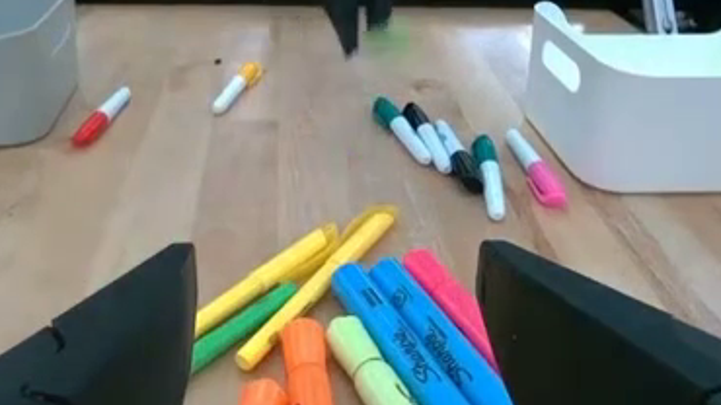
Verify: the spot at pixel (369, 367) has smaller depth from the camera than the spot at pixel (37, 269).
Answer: Yes.
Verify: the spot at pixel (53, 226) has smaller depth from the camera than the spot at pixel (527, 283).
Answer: No.
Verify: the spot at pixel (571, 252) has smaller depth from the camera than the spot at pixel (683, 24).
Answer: Yes.
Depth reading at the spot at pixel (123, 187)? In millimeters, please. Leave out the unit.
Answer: 381
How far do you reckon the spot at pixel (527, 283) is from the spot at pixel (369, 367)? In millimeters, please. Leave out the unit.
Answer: 178
